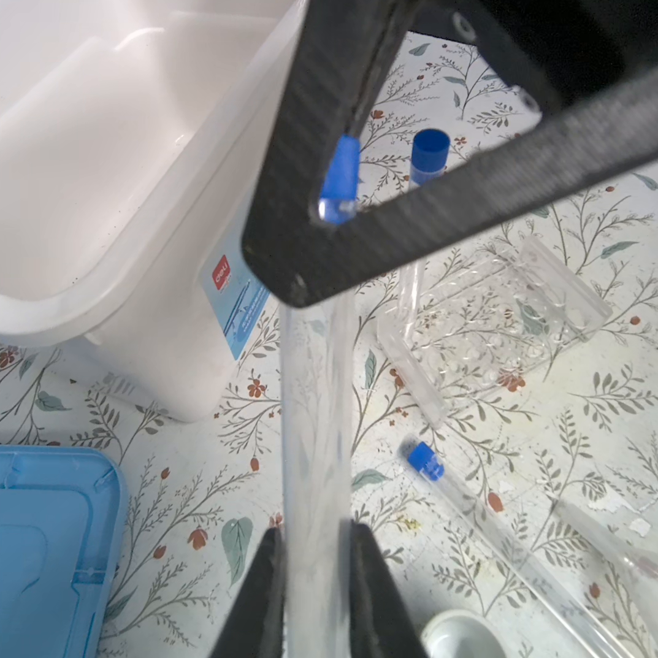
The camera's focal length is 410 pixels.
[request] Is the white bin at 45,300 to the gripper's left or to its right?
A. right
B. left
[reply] B.
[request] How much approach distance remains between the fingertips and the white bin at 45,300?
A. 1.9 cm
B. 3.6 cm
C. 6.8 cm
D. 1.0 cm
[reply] C.
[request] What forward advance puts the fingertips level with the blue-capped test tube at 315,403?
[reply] 0.9 cm
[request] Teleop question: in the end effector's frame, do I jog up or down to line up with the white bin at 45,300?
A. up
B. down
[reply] A.
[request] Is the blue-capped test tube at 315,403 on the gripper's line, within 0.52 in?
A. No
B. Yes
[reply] A.
